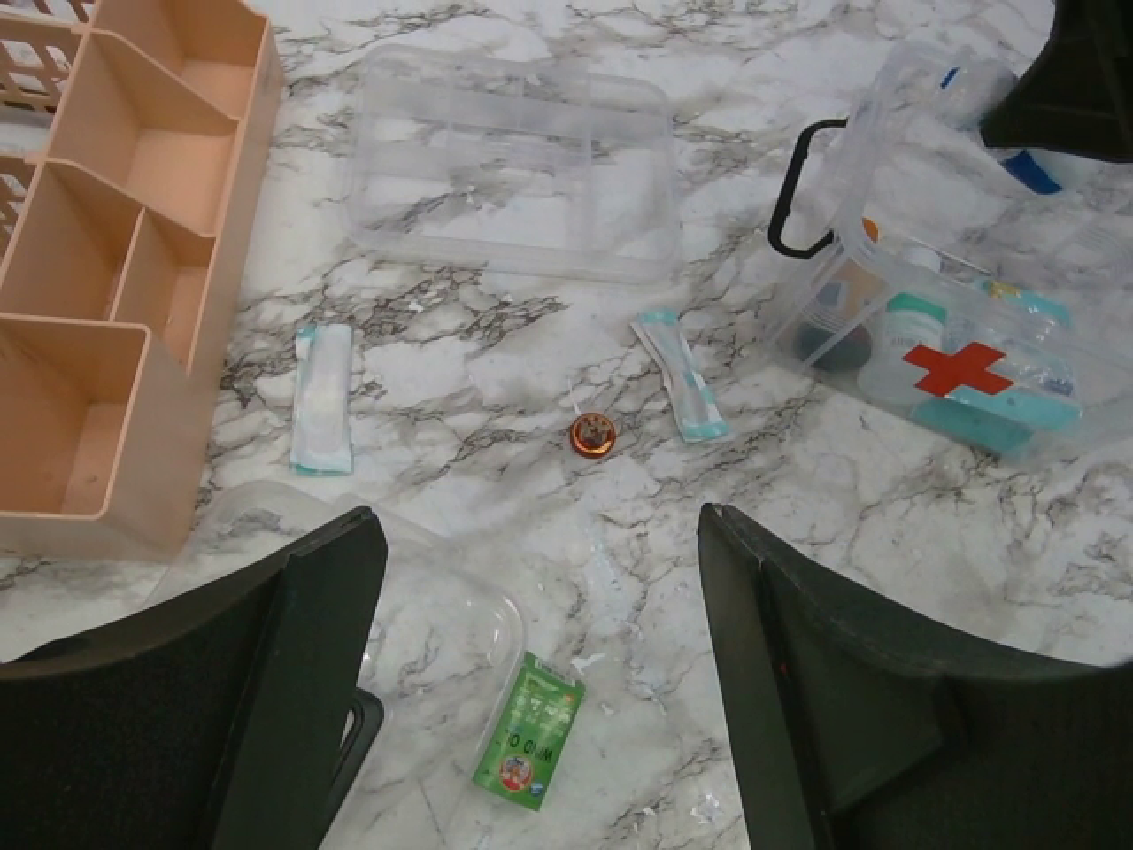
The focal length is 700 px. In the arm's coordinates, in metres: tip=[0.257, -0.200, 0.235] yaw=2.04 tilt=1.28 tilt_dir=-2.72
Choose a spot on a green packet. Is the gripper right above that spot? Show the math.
Green packet: pixel (533, 726)
Spot straight below the gripper: (488, 640)
Offset right in the image: about 0.021 m
Offset up in the image: about -0.041 m
Image right, in the arm's axes = (cos(yaw), sin(yaw)) = (cos(2.04), sin(2.04)) = (-0.452, 0.892)
Image up, in the arm's axes = (-sin(yaw), cos(yaw)) = (-0.892, -0.452)
Move = offset right * image right + offset up * image up = 0.021 * (-0.452, 0.892) + (-0.041) * (-0.892, -0.452) = (0.027, 0.037) m
Target = tip + move = (0.257, -0.200) + (0.027, 0.037) = (0.284, -0.163) m
Length of the move = sqrt(0.027^2 + 0.037^2) = 0.046 m
Lined up (within 0.02 m)? 0.046 >= 0.02, so no
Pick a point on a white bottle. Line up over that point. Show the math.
White bottle: pixel (887, 379)
Spot straight below the gripper: (488, 640)
Offset right in the image: about 0.231 m
Offset up in the image: about 0.148 m
Image right, in the arm's axes = (cos(yaw), sin(yaw)) = (cos(2.04), sin(2.04)) = (-0.452, 0.892)
Image up, in the arm's axes = (-sin(yaw), cos(yaw)) = (-0.892, -0.452)
Move = offset right * image right + offset up * image up = 0.231 * (-0.452, 0.892) + 0.148 * (-0.892, -0.452) = (-0.236, 0.139) m
Target = tip + move = (0.257, -0.200) + (-0.236, 0.139) = (0.021, -0.061) m
Length of the move = sqrt((-0.236)^2 + 0.139^2) = 0.274 m
Already lined up (within 0.02 m)? 0.274 >= 0.02, so no
